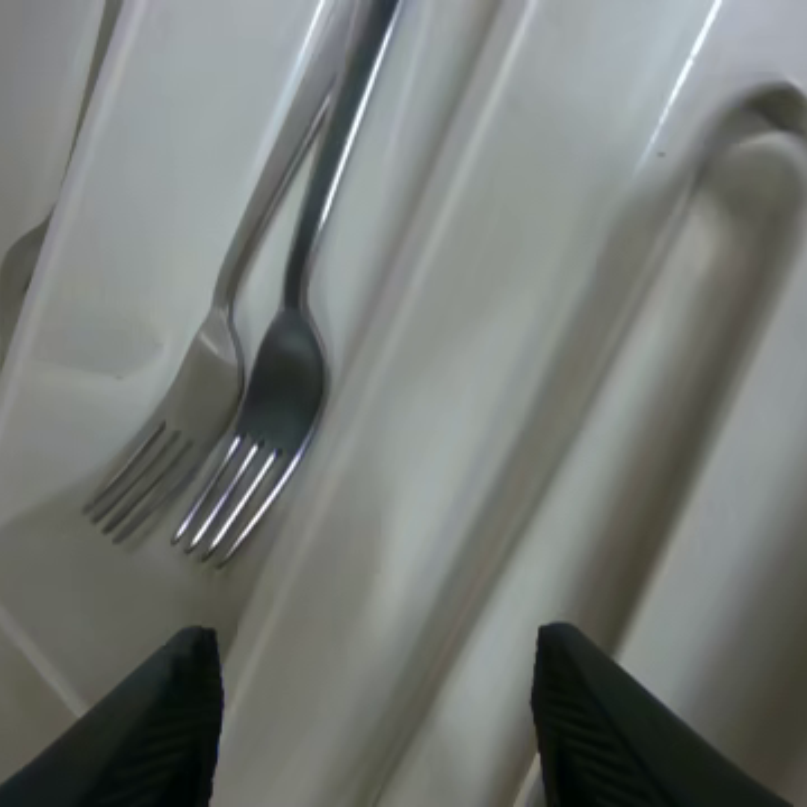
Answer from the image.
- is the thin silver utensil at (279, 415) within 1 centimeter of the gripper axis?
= no
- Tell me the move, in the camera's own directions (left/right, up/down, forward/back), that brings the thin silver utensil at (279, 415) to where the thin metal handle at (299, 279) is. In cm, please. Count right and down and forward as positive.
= [0.5, -3.6, -0.1]
